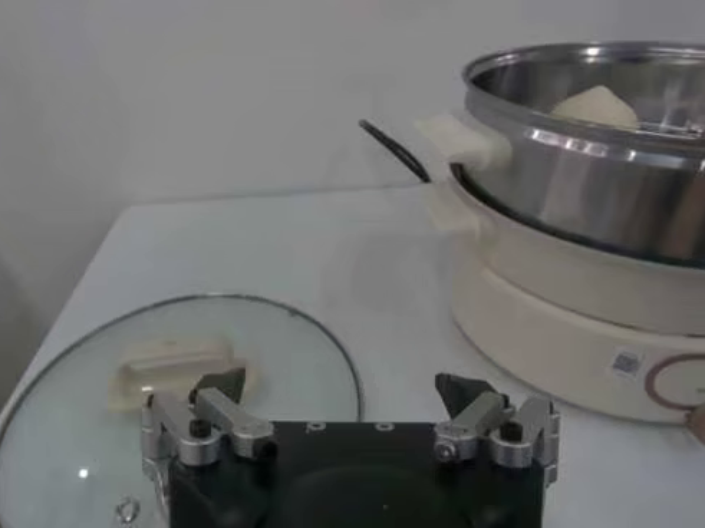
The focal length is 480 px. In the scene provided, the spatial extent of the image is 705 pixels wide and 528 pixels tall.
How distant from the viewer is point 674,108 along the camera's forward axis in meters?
0.47

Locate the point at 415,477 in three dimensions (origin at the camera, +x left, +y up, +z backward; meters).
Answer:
(-0.019, -0.065, -0.144)

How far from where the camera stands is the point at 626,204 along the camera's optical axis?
0.29 meters

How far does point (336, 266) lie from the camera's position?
547mm

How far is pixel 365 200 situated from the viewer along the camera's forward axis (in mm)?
684

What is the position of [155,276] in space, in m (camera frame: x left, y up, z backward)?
(0.223, -0.014, -0.519)

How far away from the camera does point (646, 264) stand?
0.30 meters

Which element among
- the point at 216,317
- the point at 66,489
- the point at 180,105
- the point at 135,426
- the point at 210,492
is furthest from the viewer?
the point at 180,105

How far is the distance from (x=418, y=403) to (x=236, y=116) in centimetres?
43.2

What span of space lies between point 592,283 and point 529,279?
42 millimetres

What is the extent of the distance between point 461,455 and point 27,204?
680 mm

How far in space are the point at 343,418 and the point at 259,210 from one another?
1.204 ft

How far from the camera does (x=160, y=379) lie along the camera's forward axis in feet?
1.14

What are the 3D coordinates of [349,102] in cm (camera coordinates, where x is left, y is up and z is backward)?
(0.5, 21.3, -63.2)

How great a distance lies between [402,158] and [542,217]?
0.36 metres

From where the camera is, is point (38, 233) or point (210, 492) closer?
point (210, 492)

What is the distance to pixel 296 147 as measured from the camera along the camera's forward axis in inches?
25.61

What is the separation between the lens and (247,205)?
25.93 inches

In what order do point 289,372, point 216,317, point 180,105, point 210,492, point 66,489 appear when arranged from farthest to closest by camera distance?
1. point 180,105
2. point 216,317
3. point 289,372
4. point 66,489
5. point 210,492

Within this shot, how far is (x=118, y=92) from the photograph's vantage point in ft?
1.86

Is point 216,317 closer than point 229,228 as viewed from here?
Yes

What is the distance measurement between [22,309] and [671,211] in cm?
81.1
